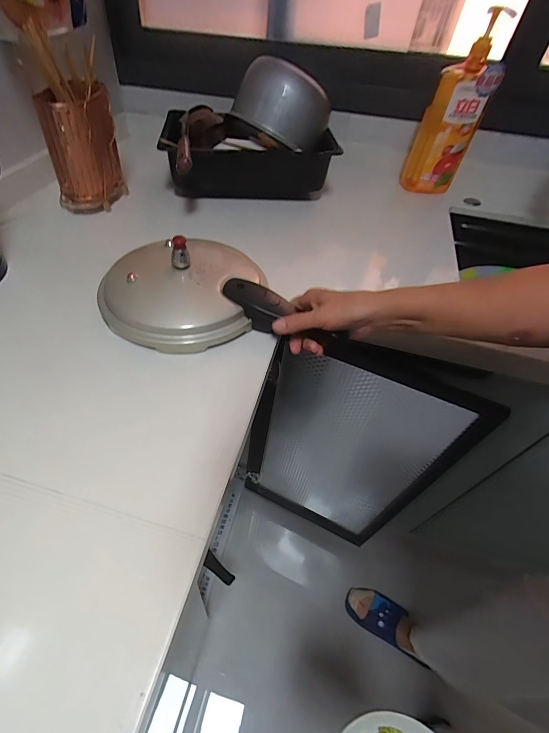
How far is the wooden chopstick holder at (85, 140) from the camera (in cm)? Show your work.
Edge pixels: (48, 88), (74, 212)
True size: about 23.2 cm
Size in the image = sqrt((74 - 48)^2 + (212 - 88)^2) = 127 px
Focal length: about 350 px
Distance from the camera = focal length * true size / size in the image = 350 * 23.2 / 127 = 63.9 cm
